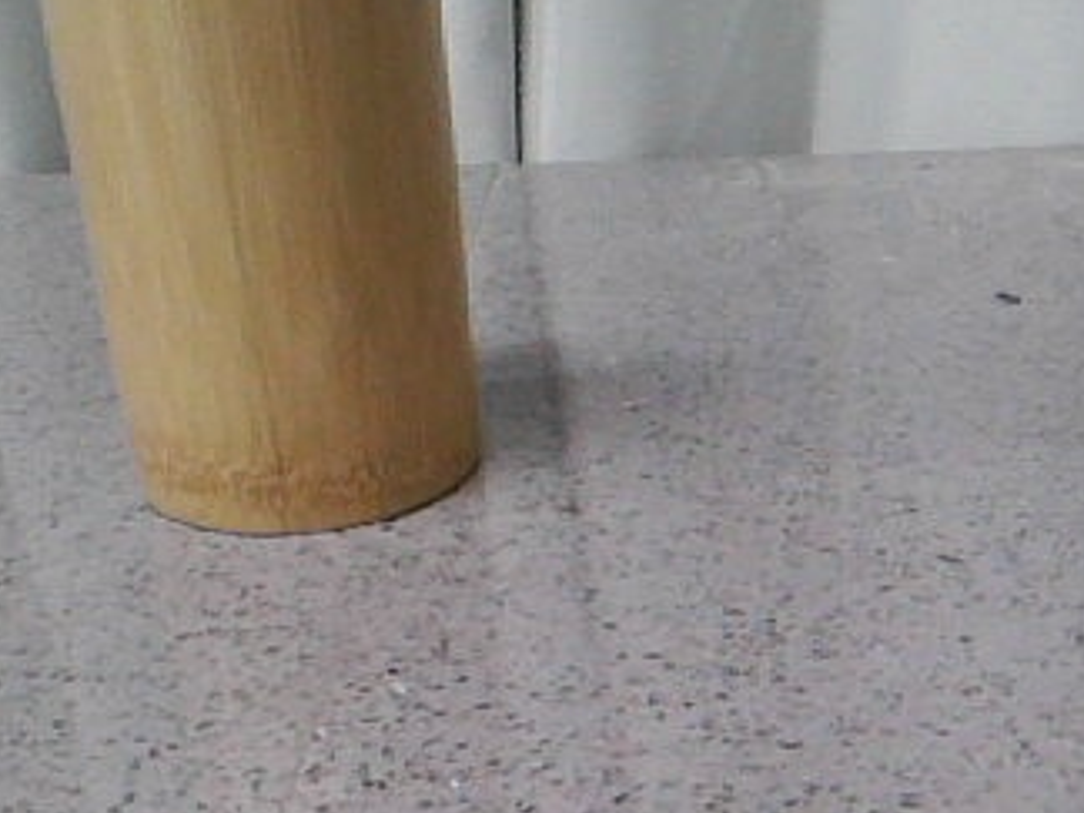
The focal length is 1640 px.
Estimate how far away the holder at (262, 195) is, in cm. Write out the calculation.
True span ≈ 7.6 cm
Edge pixels: (86, 214), (453, 141)
Span in the image = √((453 − 86)² + (214 − 141)²) = 374 px
Depth = focal length × true span ÷ span in the image = 1640 × 7.6 ÷ 374 = 33.3 cm
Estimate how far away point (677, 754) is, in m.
0.28
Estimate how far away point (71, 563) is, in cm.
34.8
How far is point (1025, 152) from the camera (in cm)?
65.3
